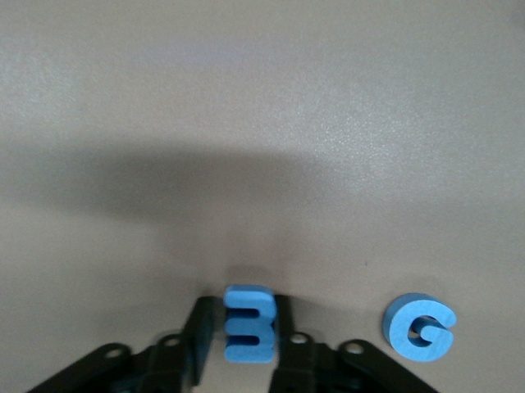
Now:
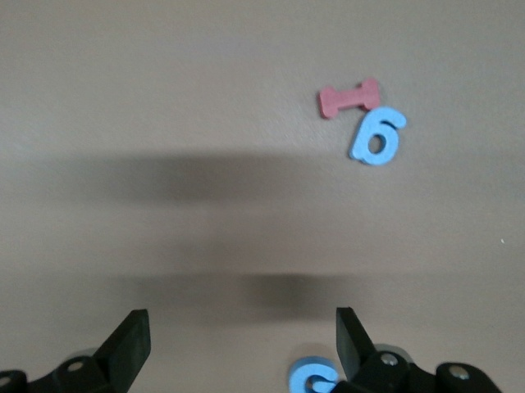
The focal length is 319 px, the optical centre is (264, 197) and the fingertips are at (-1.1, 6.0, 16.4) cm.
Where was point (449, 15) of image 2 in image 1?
out of view
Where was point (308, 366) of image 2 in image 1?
[418, 303]
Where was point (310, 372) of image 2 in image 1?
[421, 312]
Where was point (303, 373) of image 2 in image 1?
[411, 313]
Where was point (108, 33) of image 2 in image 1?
out of view
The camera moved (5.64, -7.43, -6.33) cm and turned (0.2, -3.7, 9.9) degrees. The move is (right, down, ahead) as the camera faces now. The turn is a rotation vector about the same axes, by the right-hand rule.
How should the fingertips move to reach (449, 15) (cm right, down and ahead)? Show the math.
Same point in image 1: out of view, so can't triangulate
Depth by eye ~ 17.8 cm
Right of the camera ~ 10.4 cm
Down from the camera ~ -10.4 cm
From the fingertips = (right, down, depth) - fingertips = (10.4, -10.4, 17.8) - (-1.1, 6.0, 16.4) = (11.5, -16.4, 1.4) cm
Is that point where the fingertips would close? no
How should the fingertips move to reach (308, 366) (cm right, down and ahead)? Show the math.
Same point in image 1: (418, 303)
Lens distortion: small
Corrected for the turn = (418, 303) rotated by (-0.2, 3.7, -9.9) degrees = (461, 277)
Disparity in x = 461 - 308 = 153 px
Pixels from centre = 461 - 264 = 197 px
Depth = (focal length * move right - pixels from centre * move ahead) / disparity = (319 * 5.64 - 197 * (-6.33)) / 153 = (1799.16 - (-1247.01)) / 153 = 3046.17 / 153 = 19.9 cm
Right of the camera ~ 2.8 cm
Down from the camera ~ 10.7 cm
From the fingertips = (right, down, depth) - fingertips = (2.8, 10.7, 19.9) - (-1.1, 6.0, 16.4) = (3.9, 4.7, 3.5) cm
Is that point where the fingertips would close? no
